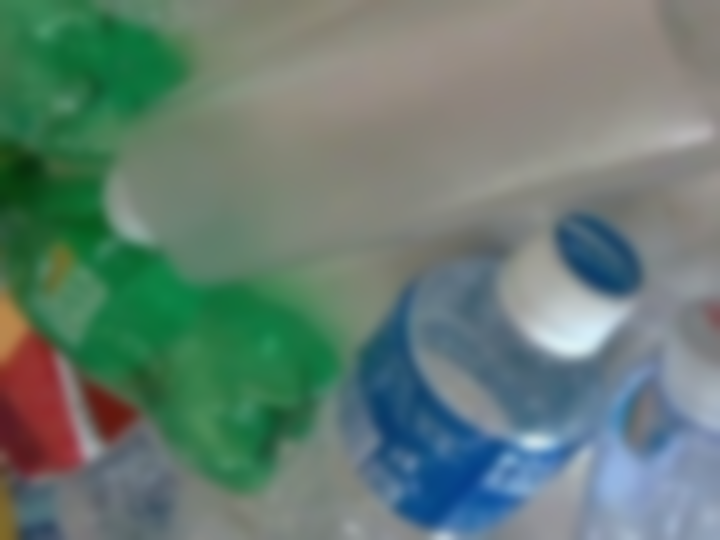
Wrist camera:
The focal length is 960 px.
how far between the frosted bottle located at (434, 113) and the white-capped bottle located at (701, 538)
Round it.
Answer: 5 inches
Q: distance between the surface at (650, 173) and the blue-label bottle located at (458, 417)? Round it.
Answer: 3 inches
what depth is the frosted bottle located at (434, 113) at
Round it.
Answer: 8 inches
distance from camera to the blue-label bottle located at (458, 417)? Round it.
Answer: 9 inches
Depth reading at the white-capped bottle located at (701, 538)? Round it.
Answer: 9 inches
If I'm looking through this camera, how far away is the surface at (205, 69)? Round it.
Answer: 12 inches
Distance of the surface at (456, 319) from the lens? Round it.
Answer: 10 inches
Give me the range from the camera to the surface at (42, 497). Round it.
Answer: 16 inches
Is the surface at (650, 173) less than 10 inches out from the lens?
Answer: yes
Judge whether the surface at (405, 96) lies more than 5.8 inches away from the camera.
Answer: yes
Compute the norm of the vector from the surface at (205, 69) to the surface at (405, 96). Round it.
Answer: 5 inches
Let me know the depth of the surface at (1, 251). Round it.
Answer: 14 inches
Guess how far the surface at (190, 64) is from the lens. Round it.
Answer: 12 inches
